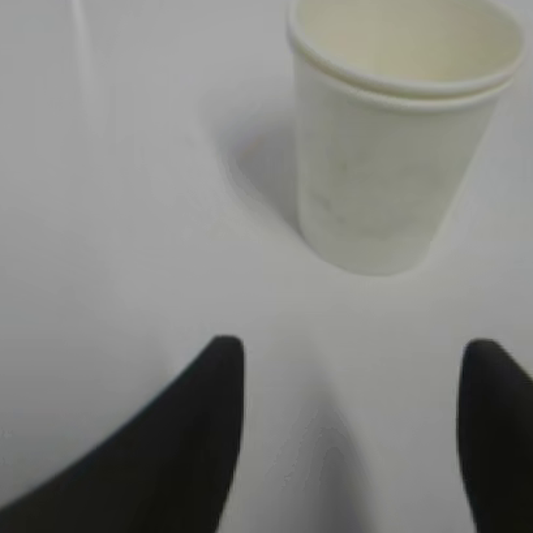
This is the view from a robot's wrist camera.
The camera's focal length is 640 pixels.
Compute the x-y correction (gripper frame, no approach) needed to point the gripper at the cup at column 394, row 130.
Shift 0.4 in to the right and 1.1 in up.
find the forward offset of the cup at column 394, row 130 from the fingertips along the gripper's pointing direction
2.6 in from the fingertips.
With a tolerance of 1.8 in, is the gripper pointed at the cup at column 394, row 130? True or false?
true
